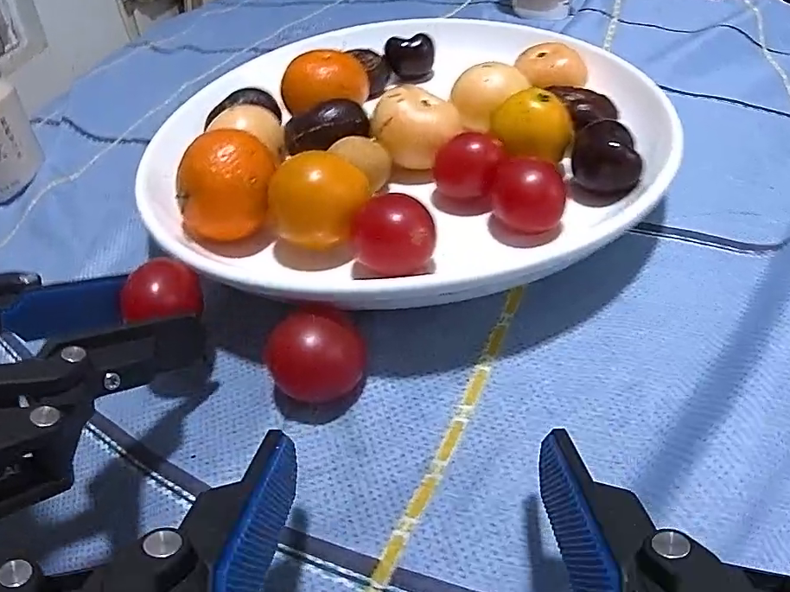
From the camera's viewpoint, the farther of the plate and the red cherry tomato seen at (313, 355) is the plate.
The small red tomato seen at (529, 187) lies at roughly 0.189 metres from the camera.
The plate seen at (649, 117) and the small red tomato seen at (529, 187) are 0.091 metres apart.
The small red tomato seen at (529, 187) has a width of 0.028 metres.
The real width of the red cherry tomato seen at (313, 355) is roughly 0.031 metres.
